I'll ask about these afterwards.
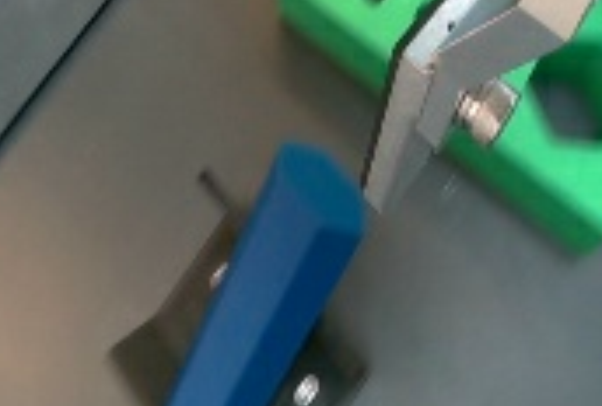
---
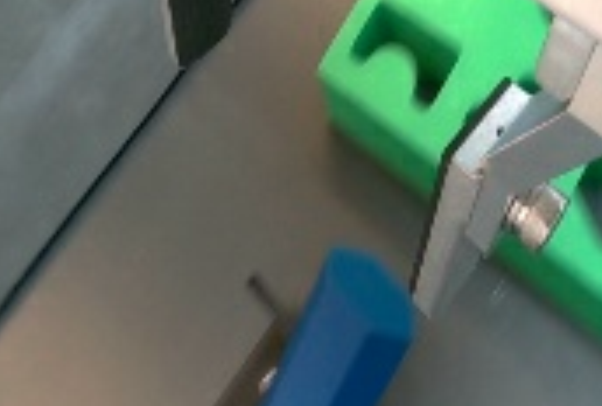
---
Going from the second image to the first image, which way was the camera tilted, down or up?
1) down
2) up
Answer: 1
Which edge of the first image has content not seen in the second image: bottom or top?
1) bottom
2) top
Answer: 1
